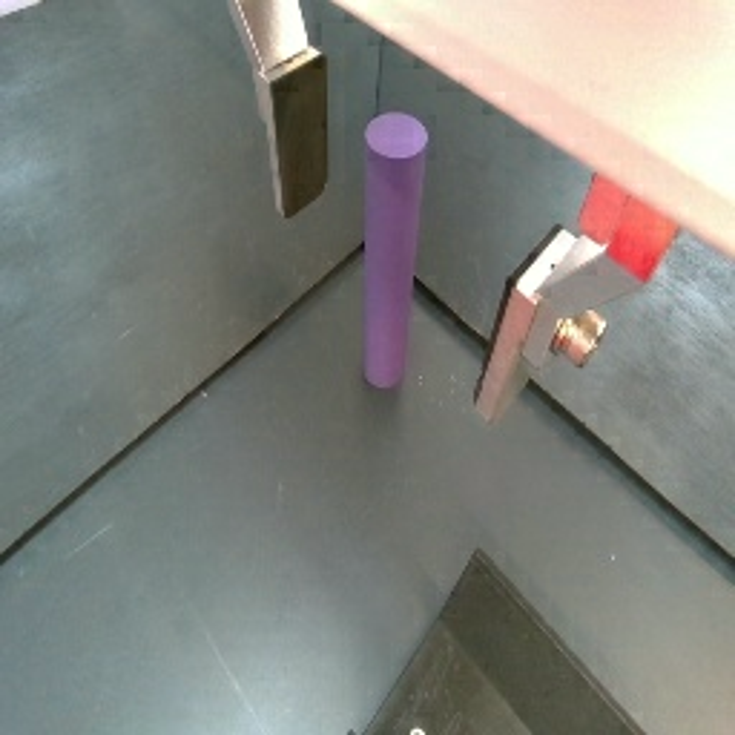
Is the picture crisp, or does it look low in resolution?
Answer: It looks fairly low in resolution, with soft detail and some blockiness.
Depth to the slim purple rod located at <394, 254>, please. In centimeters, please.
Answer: 26.2 cm.
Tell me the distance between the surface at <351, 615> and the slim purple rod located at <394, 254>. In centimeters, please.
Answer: 16.3 cm.
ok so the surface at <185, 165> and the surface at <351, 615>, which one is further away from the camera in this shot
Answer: The surface at <185, 165>.
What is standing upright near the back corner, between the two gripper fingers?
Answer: A purple cylindrical rod
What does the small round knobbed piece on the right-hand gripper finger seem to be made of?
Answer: It looks like shiny, brass-coloured metal.
